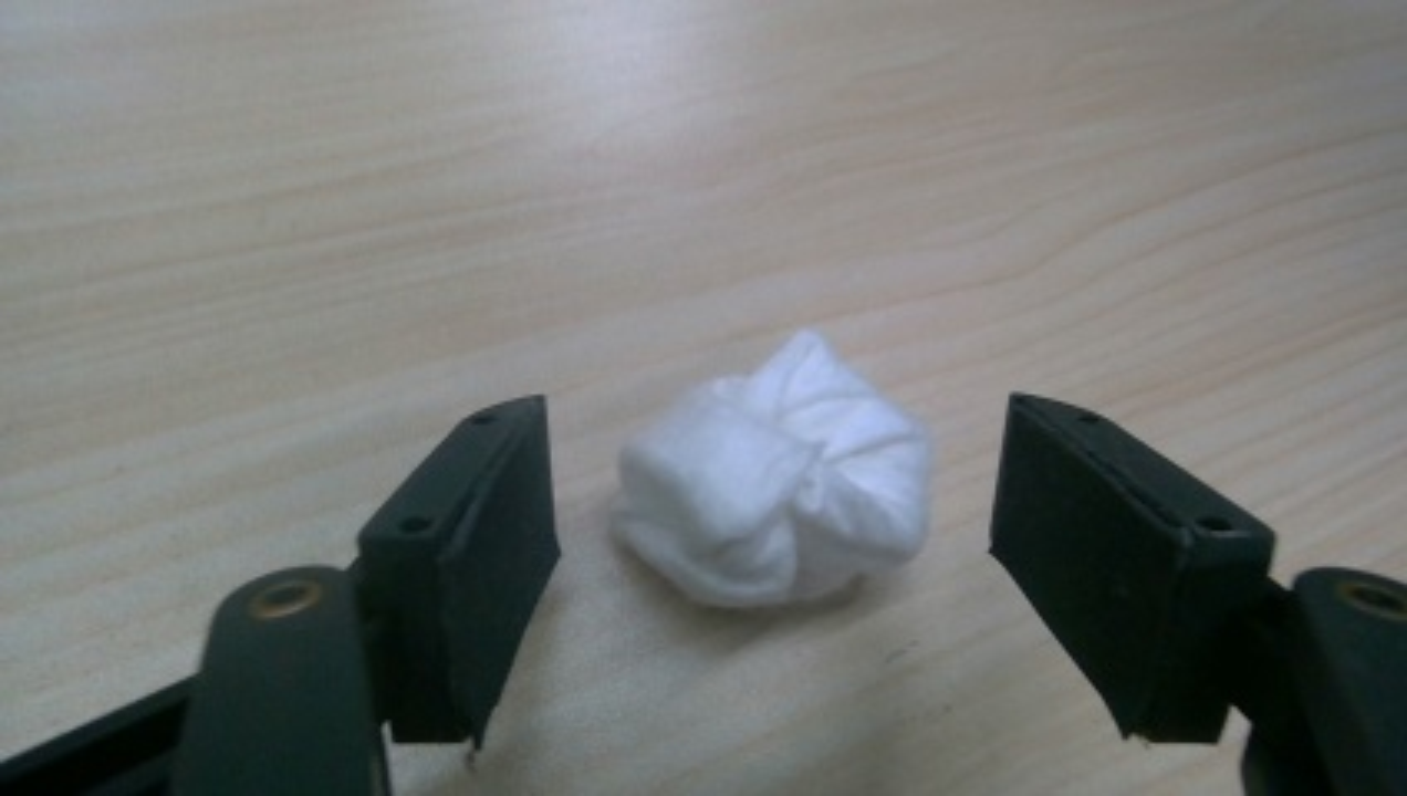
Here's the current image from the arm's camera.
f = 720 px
### Would you mind estimating how wide the white cotton wad is? A rough figure will do.
2 inches

### Estimate the distance between the camera and the white cotton wad. A rough figure will do.
4 inches

